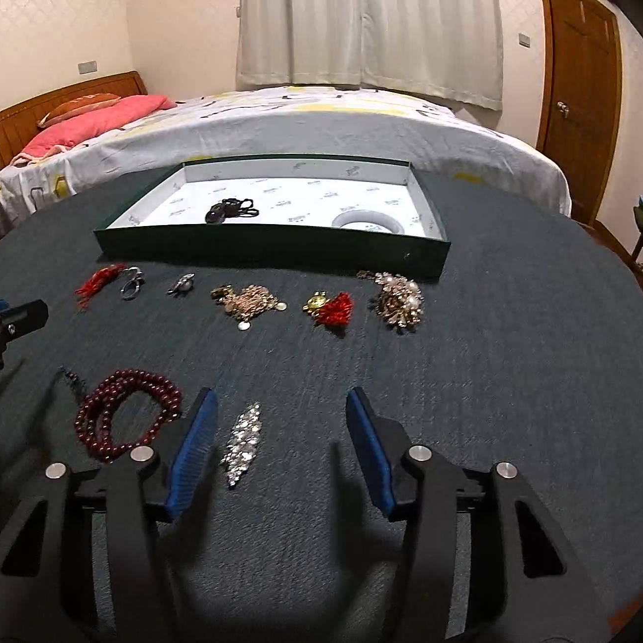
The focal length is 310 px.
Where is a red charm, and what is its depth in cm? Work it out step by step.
Pixel: (336, 313)
Edge pixels: (330, 326), (338, 294)
Span in the image = sqrt((338 - 330)^2 + (326 - 294)^2) = 33 px
Actual span: about 2.1 cm
Depth = focal length * actual span / span in the image = 310 * 2.1 / 33 = 19.7 cm
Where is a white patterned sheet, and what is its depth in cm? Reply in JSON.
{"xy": [278, 119], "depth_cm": 52.3}
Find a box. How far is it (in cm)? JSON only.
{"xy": [330, 213], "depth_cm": 30.1}
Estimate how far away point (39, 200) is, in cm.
77.1
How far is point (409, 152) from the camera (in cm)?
48.5
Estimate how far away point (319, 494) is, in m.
0.12
